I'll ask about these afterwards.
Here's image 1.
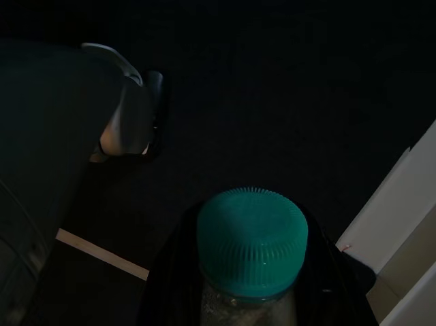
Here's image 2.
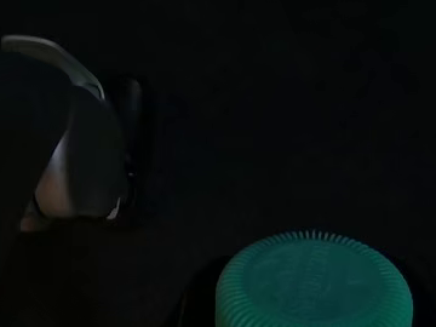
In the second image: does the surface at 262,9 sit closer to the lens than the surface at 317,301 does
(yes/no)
no
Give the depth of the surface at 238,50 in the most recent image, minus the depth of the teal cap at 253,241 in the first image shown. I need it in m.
0.506
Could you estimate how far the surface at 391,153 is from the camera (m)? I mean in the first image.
0.615
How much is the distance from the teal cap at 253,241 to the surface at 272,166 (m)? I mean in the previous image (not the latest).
0.561
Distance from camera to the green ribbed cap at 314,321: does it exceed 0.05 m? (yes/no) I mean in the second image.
yes
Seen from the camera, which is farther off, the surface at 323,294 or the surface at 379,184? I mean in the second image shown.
surface at 379,184
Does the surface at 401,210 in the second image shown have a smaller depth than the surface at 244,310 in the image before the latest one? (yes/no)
no
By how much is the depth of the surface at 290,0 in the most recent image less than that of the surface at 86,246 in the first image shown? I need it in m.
0.115
